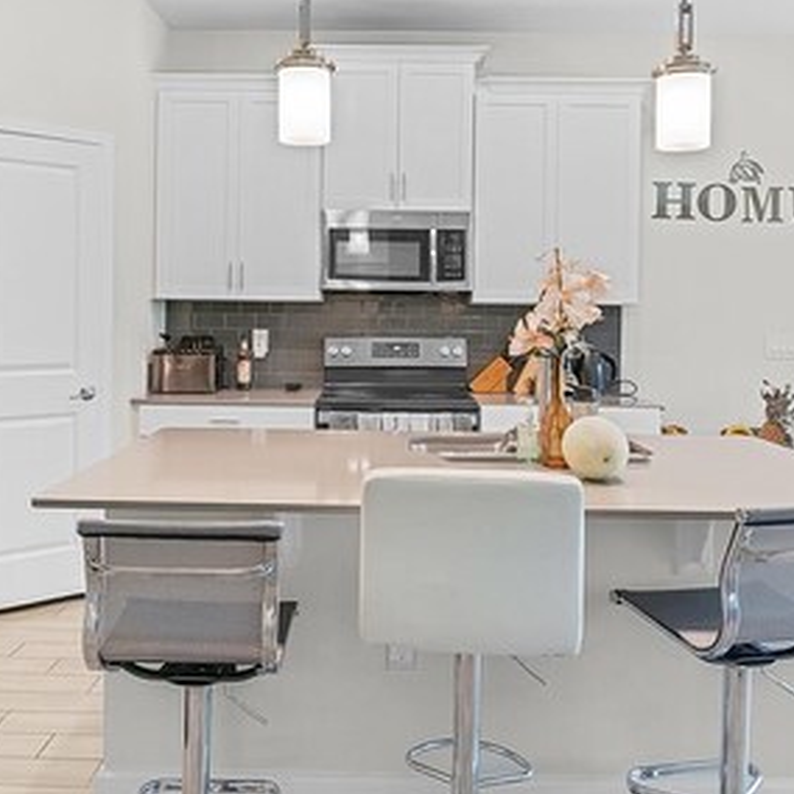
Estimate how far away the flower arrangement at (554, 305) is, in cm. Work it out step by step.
Endpoints: (562, 252), (510, 357)
Actual span ≈ 28.5 cm
Span in the image = √((562 - 510)² + (357 - 252)²) = 117 px
Focal length ≈ 1050 px
Distance from the camera = focal length · actual span / span in the image = 1050 · 28.5 / 117 = 255.8 cm
